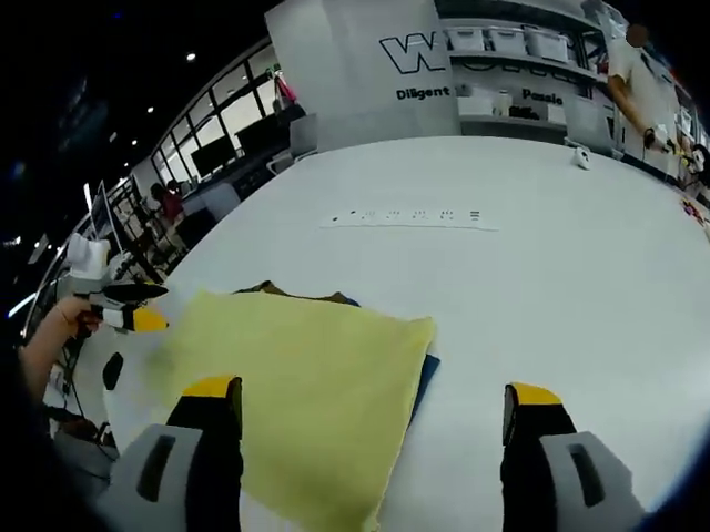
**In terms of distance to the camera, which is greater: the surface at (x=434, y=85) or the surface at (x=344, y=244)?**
The surface at (x=434, y=85)

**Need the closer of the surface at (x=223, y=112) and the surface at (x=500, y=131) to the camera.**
The surface at (x=500, y=131)

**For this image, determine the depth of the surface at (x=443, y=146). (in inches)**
23.7 in

